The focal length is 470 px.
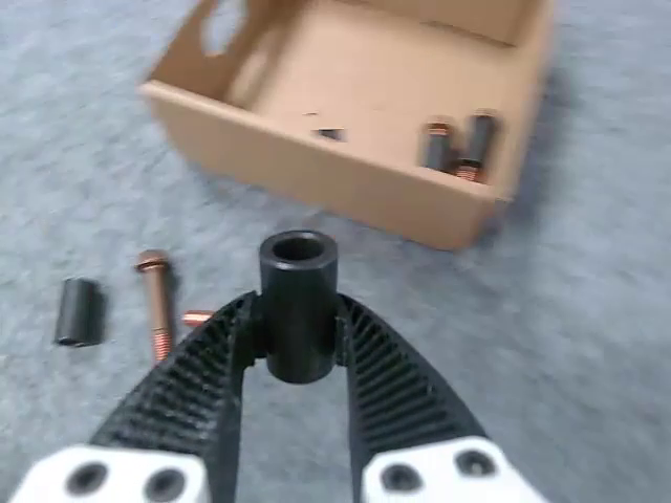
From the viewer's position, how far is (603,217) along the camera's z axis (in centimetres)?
28.9

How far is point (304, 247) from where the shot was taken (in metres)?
0.133

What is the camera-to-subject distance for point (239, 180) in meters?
0.294

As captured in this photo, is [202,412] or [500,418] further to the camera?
[500,418]

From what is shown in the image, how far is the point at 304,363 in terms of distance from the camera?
0.129m

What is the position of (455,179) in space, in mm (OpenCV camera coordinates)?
(57, -30, 215)

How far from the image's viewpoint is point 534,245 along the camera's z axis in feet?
0.916

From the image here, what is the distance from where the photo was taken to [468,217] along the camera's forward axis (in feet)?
0.751

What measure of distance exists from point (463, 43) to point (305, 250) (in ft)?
0.910

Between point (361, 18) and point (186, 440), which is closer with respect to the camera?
point (186, 440)

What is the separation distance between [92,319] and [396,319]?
6.57 inches

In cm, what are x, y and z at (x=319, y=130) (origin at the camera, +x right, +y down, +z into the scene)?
(-0.6, -7.6, 31.4)

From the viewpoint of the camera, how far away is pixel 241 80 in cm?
33.4

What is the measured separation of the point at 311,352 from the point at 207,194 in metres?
0.193

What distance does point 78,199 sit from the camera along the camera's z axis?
29.7 centimetres

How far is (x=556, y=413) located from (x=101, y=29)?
0.400 metres

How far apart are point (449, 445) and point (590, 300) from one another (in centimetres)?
22.1

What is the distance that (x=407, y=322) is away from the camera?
0.259 meters

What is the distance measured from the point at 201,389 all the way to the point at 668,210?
30.9 cm

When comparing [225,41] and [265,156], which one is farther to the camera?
[225,41]

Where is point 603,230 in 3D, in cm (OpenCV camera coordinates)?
(16.4, -0.9, 28.5)

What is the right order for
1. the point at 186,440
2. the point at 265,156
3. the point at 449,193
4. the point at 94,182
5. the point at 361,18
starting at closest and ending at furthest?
the point at 186,440 → the point at 449,193 → the point at 265,156 → the point at 94,182 → the point at 361,18

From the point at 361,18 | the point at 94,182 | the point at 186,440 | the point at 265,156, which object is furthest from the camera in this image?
the point at 361,18
